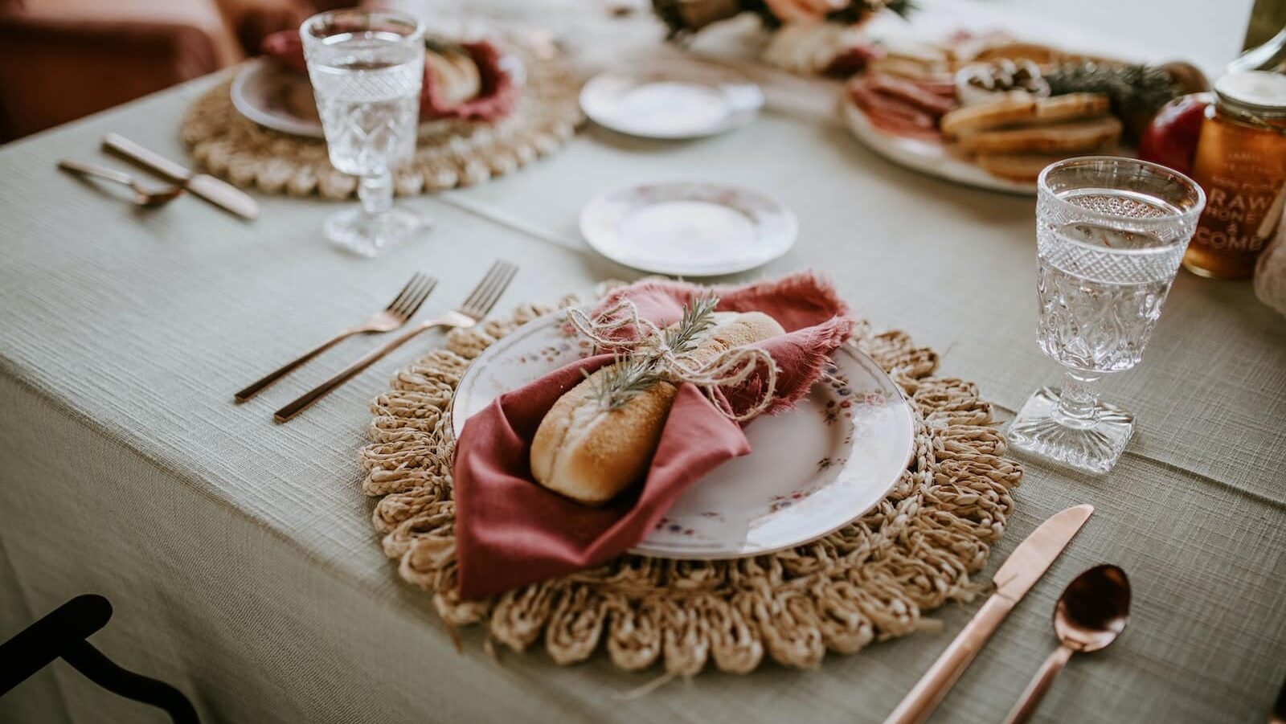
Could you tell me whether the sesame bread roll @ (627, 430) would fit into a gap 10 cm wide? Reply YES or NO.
YES
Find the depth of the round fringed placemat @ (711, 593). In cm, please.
I'd estimate 72.2 cm.
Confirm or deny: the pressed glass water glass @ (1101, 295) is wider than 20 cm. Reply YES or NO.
NO
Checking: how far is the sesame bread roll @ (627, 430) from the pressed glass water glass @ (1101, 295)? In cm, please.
They're about 29.3 cm apart.
